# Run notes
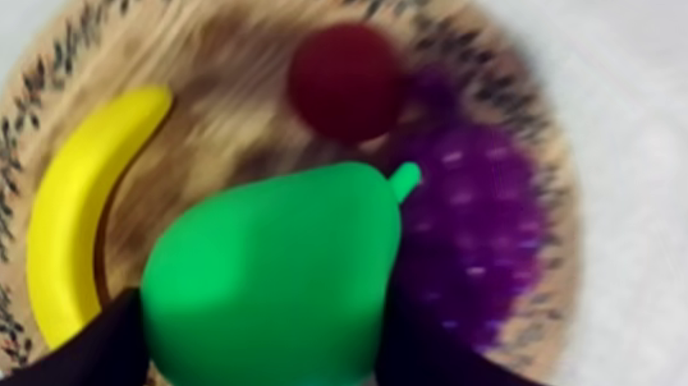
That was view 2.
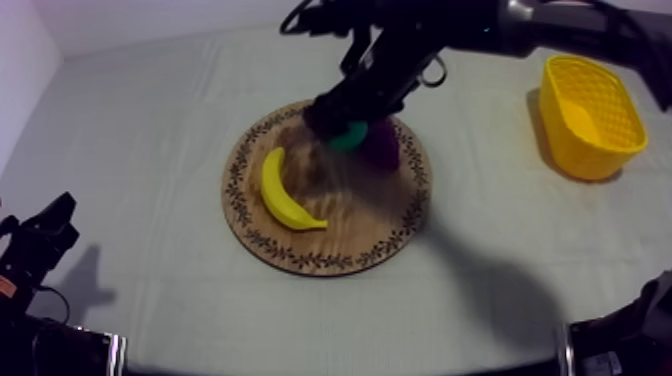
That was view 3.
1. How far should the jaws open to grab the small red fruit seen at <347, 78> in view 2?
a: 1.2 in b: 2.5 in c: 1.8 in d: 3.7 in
c
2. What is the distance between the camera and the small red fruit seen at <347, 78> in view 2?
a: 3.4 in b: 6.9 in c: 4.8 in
b
